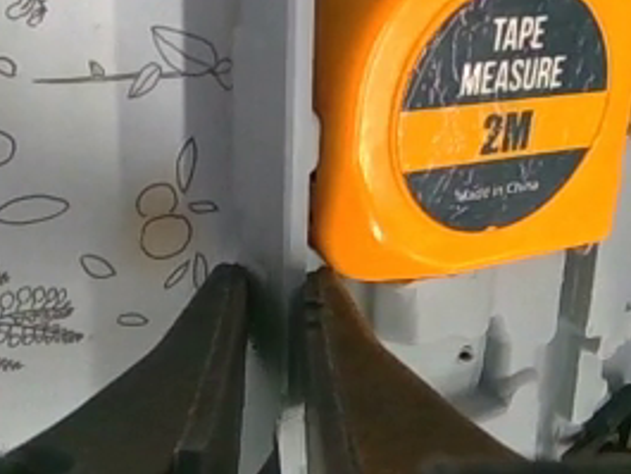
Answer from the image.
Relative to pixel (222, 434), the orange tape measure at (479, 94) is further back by forty-two millimetres.
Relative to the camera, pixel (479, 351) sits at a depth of one hundred eighty-four millimetres.
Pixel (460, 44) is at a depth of one hundred twenty-eight millimetres.
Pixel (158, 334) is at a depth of one hundred fifty-four millimetres.
